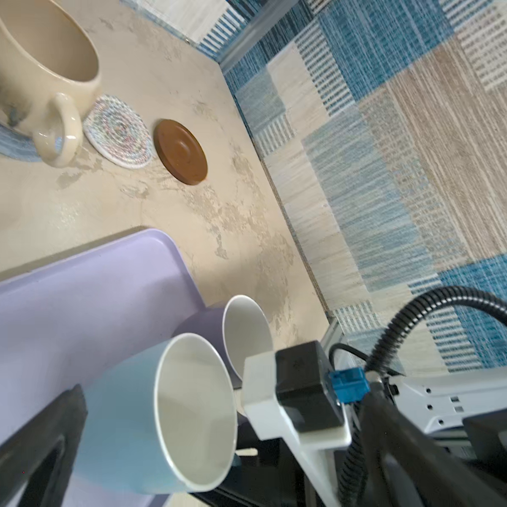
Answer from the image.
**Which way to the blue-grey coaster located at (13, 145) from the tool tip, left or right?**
left

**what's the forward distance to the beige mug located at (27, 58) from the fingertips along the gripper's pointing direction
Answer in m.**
0.184 meters

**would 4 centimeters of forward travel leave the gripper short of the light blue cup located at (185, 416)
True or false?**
true

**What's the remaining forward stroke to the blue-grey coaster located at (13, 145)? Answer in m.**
0.221 meters

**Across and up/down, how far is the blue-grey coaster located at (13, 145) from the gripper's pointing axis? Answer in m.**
left by 0.193 meters; up by 0.046 meters

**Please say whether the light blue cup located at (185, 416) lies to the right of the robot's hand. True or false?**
false

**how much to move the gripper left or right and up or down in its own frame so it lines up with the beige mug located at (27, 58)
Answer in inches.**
left by 5.5 inches; up by 4.3 inches

